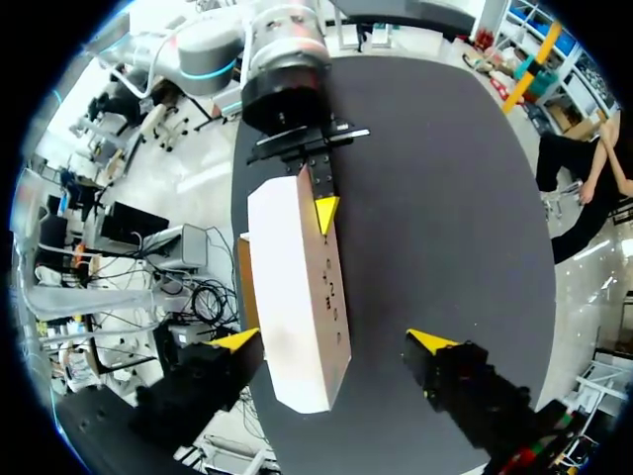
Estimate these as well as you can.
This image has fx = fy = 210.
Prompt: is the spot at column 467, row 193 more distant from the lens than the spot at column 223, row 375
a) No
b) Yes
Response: b

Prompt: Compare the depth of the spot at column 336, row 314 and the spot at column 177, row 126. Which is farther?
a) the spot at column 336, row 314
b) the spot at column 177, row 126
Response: b

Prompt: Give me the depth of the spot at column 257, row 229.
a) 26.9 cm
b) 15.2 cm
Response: b

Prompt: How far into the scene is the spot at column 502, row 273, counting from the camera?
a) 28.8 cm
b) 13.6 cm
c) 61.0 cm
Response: a

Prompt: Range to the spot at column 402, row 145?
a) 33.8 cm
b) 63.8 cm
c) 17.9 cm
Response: a

